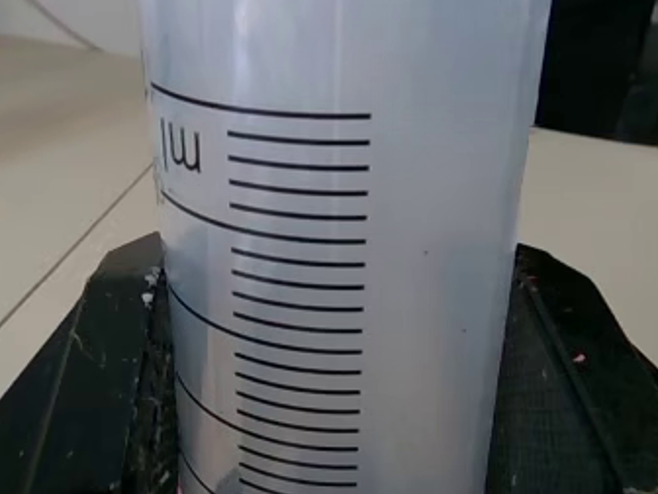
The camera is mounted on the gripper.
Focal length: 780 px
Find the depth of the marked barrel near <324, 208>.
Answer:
6.6 cm.
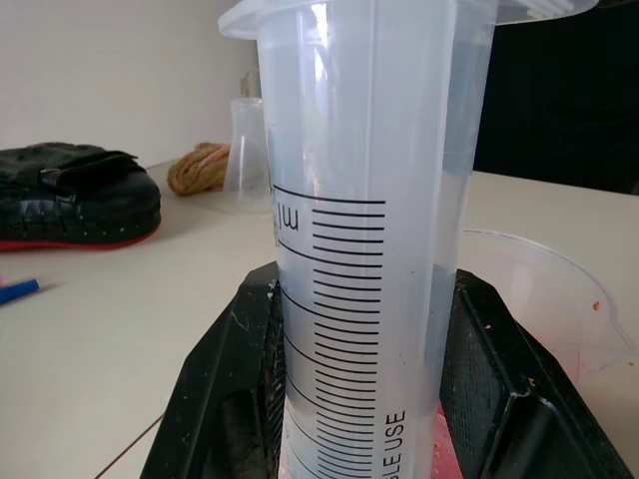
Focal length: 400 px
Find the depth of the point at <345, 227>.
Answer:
6.4 cm.
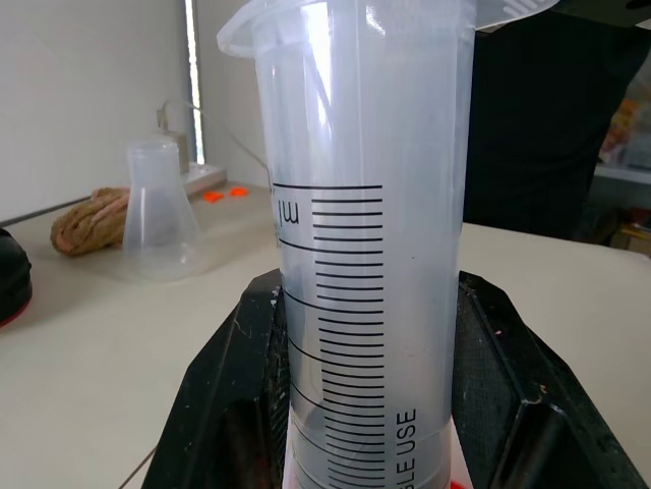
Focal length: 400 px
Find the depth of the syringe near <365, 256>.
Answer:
6.8 cm.
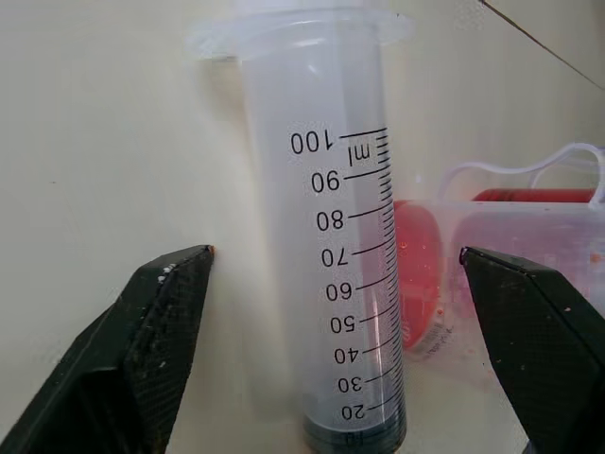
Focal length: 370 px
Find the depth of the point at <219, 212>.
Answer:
9.9 cm.
